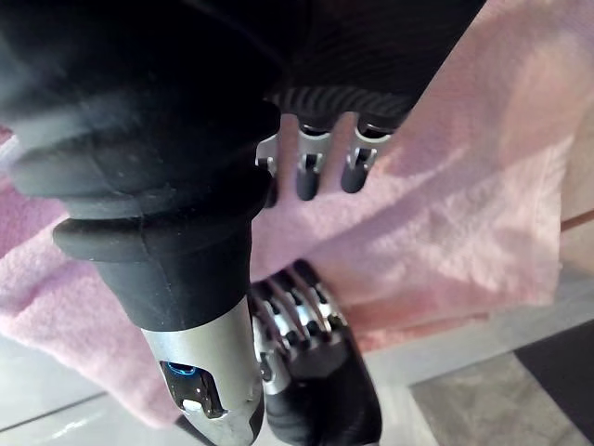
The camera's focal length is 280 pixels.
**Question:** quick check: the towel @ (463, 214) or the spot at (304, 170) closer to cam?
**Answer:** spot at (304, 170)

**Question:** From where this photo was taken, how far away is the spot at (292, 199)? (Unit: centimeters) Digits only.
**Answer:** 18.7

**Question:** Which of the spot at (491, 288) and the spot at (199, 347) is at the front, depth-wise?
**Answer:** spot at (199, 347)

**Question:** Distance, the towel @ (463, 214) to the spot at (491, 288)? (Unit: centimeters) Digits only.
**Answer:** 11.3

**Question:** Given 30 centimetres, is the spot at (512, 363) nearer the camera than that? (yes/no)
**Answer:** No

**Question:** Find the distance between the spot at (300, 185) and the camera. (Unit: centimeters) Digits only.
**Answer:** 17.6

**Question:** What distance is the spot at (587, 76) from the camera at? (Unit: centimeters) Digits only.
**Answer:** 18.7

